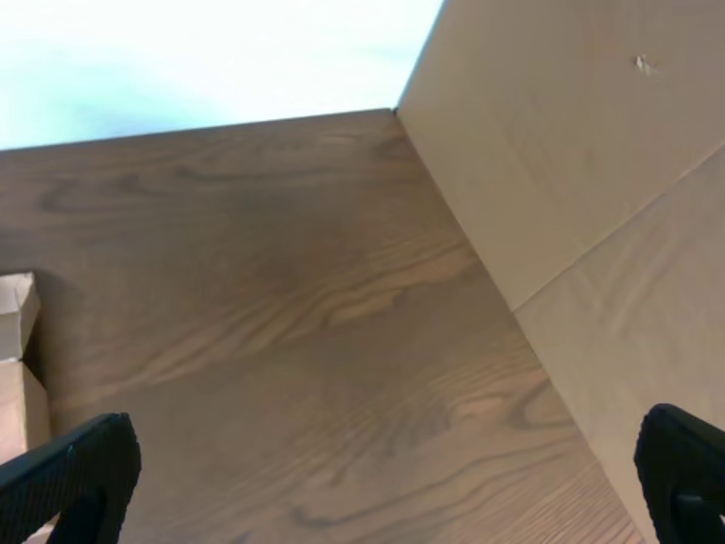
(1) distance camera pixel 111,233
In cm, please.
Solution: The camera is 61.6 centimeters from pixel 111,233.
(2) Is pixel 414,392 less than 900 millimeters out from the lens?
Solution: yes
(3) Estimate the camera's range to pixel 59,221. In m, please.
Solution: The camera is 0.605 meters from pixel 59,221.
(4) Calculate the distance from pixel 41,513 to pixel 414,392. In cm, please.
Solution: About 58.7 centimeters, straight-line.
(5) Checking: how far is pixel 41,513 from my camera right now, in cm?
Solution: It's roughly 7.0 centimeters from the lens.
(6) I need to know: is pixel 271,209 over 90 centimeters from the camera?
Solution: no
